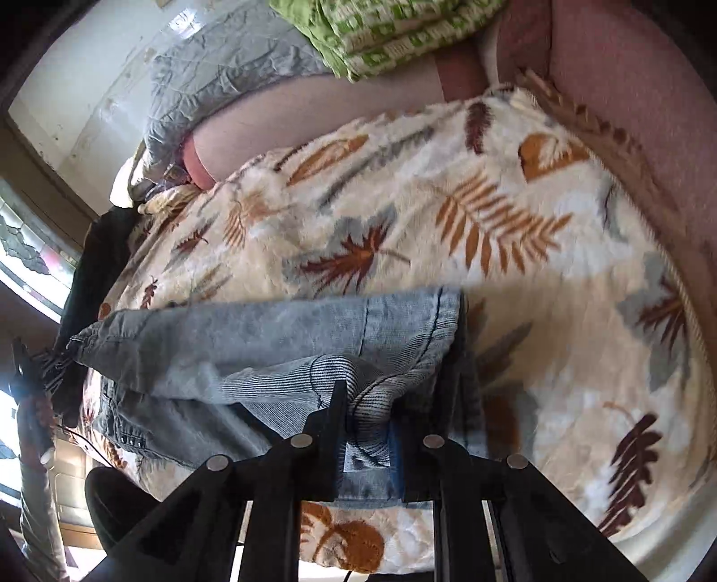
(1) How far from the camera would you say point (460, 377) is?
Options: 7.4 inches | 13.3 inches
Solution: 7.4 inches
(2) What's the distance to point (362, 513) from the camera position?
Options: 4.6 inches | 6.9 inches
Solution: 6.9 inches
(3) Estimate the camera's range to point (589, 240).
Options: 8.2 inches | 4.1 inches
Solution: 8.2 inches
